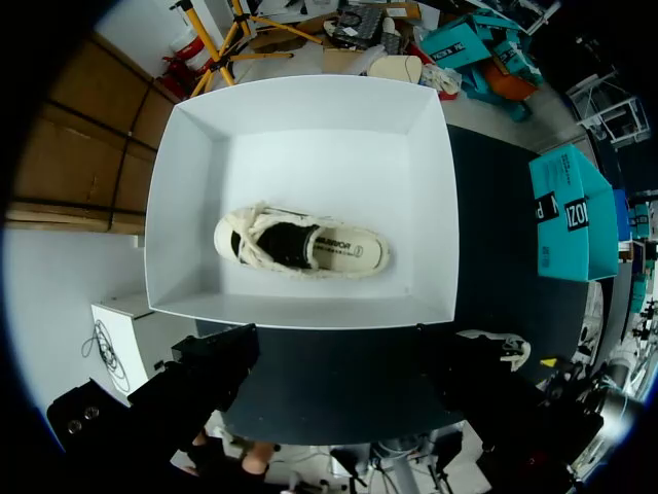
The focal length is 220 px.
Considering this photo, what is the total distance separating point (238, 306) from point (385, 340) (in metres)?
0.24

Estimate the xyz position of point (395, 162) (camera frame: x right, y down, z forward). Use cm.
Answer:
(10.3, -15.8, 34.3)

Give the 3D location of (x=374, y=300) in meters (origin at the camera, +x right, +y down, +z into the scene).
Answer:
(0.061, 0.072, 0.329)

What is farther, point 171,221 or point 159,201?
point 171,221

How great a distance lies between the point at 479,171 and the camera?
1.139 feet

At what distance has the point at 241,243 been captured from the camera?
0.900ft

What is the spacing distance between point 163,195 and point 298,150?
23.1 centimetres

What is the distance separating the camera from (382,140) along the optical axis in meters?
0.34

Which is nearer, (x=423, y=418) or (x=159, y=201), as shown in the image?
(x=159, y=201)

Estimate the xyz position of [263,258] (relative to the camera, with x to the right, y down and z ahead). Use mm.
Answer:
(-87, 7, 255)

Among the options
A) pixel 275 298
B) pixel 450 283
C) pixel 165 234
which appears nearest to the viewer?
pixel 450 283

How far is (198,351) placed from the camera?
0.198ft

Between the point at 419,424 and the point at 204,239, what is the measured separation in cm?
59.3

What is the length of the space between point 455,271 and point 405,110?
24.2 centimetres

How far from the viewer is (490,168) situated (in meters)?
0.35

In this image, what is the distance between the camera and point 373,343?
0.35m

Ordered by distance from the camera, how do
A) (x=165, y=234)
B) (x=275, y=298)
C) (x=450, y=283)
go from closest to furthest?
(x=450, y=283)
(x=165, y=234)
(x=275, y=298)

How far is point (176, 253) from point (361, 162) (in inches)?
13.18

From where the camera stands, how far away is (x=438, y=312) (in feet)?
0.77

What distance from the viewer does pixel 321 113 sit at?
0.953ft

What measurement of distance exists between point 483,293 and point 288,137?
46.9 cm

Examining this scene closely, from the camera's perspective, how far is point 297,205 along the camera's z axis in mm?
341

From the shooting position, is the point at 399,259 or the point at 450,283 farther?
the point at 399,259
